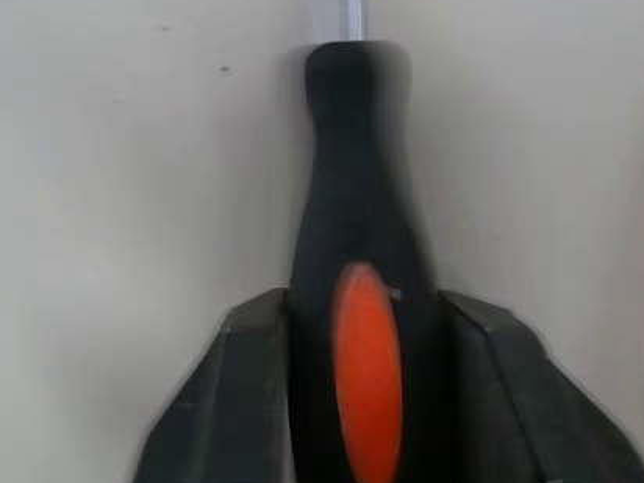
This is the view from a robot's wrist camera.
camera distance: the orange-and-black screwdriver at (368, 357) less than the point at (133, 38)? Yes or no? yes
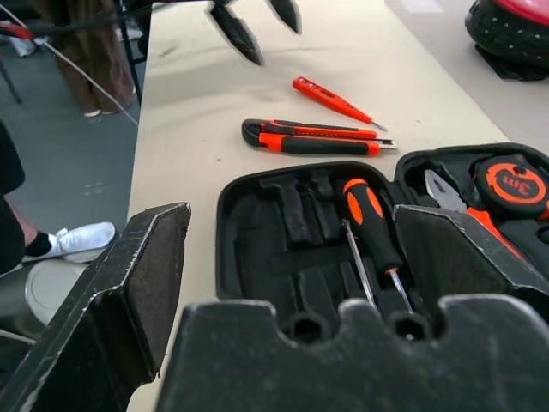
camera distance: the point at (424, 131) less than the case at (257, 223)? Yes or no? no
